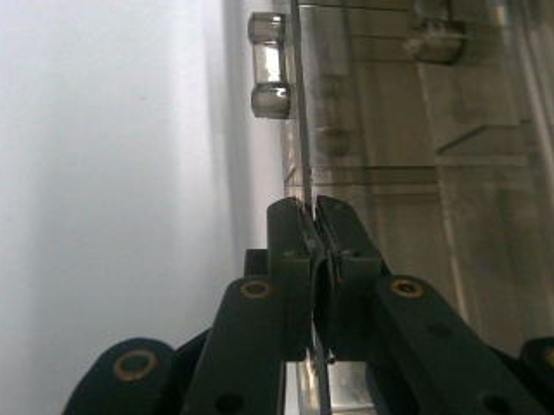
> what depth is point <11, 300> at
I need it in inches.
5.6 in.
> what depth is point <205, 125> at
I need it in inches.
6.6 in.
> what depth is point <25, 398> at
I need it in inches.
5.4 in.
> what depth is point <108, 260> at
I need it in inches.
5.9 in.
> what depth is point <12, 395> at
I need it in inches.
5.4 in.
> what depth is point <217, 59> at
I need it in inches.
6.9 in.
